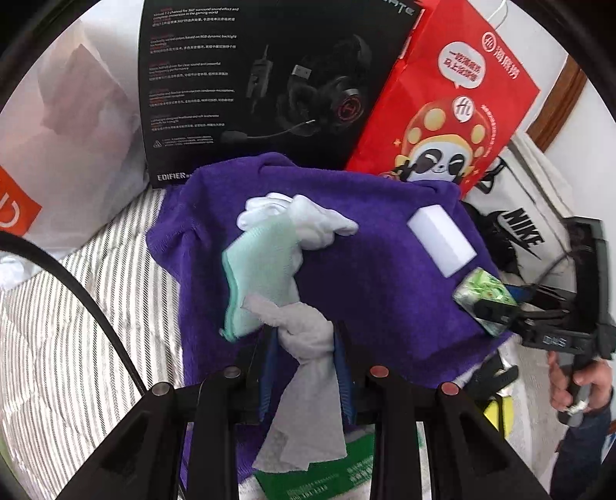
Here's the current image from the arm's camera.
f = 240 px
(1) Point (250, 250) or point (456, 110), which one's closer? Tell me briefly.
Solution: point (250, 250)
(2) Would you say point (206, 411) sits under 110 mm away from the camera?
Solution: Yes
(3) Estimate how far from the lens point (127, 340) is. Tell me briefly.
Solution: About 129 mm.
(4) Range to point (400, 205)? Tell me briefly.
Solution: It's 260 mm away.
(5) Report the depth value at point (415, 344). Tell me briefly.
Solution: The camera is 182 mm from point (415, 344).
(6) What's the straight distance from point (250, 250) over to point (127, 340)? Tell me briefly.
Solution: Estimated: 114 mm.
